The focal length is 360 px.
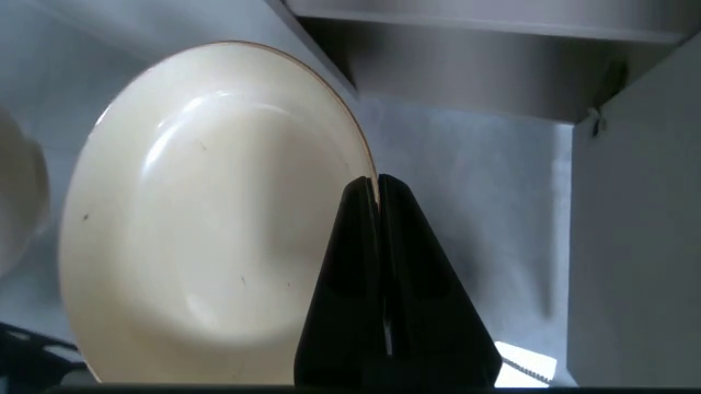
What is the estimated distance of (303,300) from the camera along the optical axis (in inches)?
6.24

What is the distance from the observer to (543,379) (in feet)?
2.244

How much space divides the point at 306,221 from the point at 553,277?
26.13 inches

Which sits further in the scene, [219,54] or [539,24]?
[539,24]

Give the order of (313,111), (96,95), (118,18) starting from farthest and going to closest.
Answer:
(96,95), (118,18), (313,111)

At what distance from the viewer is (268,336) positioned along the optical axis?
0.162m

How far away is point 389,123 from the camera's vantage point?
775 millimetres

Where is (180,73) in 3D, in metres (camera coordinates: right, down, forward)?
(-0.074, -0.054, 0.158)

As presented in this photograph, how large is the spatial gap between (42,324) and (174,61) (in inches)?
29.94

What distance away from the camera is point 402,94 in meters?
0.657

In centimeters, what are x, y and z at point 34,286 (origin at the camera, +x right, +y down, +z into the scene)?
(-55.7, 15.9, 63.7)

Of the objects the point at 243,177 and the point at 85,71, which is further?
the point at 85,71

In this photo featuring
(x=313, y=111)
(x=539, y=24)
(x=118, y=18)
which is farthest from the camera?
(x=118, y=18)

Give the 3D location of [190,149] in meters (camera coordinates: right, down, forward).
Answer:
(-0.076, -0.023, 0.172)

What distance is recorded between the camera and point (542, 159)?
67.7cm

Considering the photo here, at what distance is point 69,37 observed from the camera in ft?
1.947

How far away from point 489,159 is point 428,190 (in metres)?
0.133

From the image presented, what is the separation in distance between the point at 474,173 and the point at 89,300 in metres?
0.678

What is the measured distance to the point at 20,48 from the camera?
53.8cm

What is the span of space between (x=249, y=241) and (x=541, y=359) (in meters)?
0.702

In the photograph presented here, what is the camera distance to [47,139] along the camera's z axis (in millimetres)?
597

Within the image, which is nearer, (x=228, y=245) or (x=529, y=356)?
(x=228, y=245)

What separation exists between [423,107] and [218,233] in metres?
0.653
